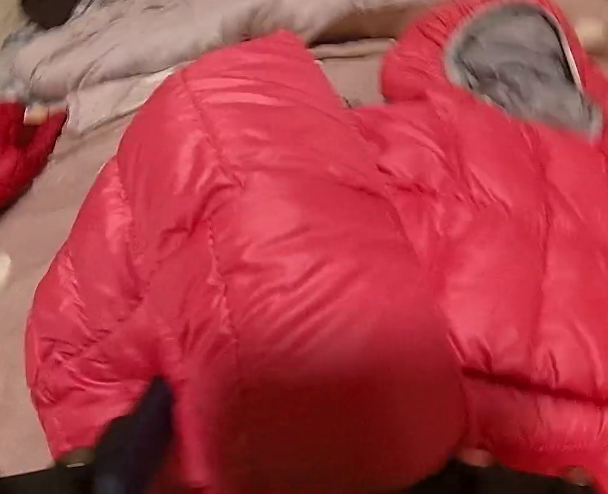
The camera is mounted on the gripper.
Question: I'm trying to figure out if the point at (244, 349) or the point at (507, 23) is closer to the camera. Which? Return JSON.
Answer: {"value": "point at (244, 349)"}

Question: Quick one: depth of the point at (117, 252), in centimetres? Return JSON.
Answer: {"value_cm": 11.1}

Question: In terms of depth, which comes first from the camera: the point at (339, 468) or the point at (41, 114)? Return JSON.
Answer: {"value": "point at (339, 468)"}

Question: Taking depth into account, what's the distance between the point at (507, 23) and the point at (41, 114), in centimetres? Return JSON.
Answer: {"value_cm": 75.3}

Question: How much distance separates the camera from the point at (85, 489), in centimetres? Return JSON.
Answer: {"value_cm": 5.7}

